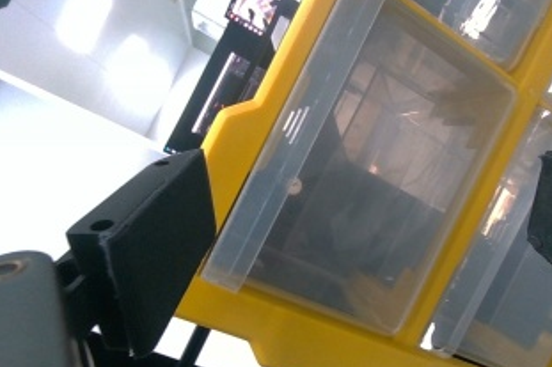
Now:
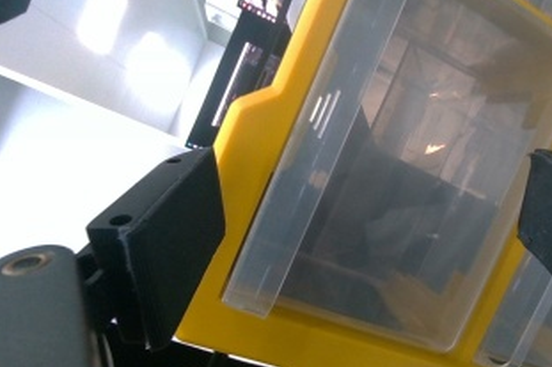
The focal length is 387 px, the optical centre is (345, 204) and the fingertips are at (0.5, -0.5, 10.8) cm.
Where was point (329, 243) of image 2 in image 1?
[298, 242]
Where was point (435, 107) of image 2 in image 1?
[400, 125]
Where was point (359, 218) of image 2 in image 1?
[326, 220]
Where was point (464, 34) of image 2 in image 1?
[424, 65]
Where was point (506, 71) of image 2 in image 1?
[459, 99]
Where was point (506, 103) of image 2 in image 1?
[457, 126]
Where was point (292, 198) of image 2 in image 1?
[265, 195]
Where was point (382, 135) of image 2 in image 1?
[351, 146]
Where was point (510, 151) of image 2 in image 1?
[455, 166]
